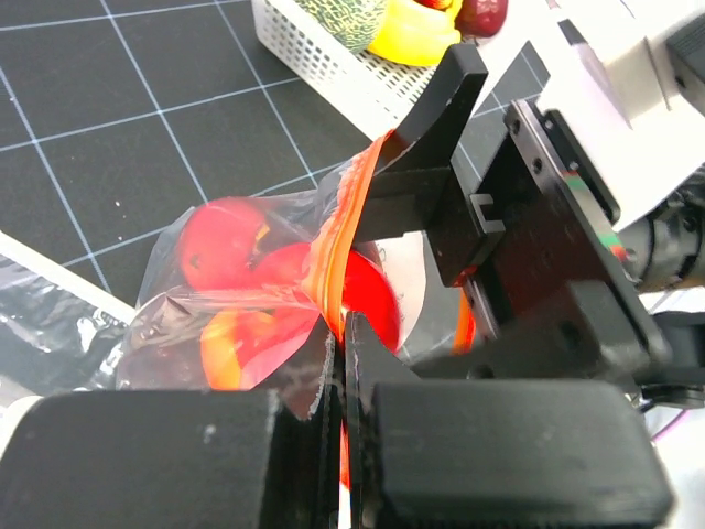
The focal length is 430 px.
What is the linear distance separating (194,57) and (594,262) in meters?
0.437

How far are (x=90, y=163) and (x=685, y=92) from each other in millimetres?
404

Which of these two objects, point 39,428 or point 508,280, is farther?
point 508,280

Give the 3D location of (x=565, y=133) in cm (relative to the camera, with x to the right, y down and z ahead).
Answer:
(7.1, -4.4, 14.3)

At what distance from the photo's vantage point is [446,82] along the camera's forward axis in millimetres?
168

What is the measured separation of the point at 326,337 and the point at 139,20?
44.9 cm

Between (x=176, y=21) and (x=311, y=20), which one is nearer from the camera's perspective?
(x=311, y=20)

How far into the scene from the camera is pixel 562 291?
0.379 ft

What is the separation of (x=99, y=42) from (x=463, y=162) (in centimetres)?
40.3

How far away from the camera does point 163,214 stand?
377 mm

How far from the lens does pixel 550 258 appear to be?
14.3 cm

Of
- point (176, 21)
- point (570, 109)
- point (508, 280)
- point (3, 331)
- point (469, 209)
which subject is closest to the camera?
point (570, 109)

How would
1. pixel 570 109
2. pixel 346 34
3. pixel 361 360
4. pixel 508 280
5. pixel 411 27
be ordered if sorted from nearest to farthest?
pixel 361 360
pixel 570 109
pixel 508 280
pixel 346 34
pixel 411 27

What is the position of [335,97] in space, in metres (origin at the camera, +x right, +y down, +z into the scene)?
(-0.019, -0.180, 0.460)

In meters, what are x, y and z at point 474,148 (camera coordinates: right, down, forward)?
(0.153, -0.150, 0.547)

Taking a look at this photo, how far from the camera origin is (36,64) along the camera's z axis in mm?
371

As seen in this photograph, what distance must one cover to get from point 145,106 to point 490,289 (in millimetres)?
361

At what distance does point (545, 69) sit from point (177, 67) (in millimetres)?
532

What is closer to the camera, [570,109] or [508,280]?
[570,109]

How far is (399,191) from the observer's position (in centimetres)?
20.4

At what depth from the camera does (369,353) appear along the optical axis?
9.6 centimetres

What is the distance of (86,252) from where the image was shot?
34.5 centimetres

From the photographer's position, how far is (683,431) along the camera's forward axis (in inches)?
21.71
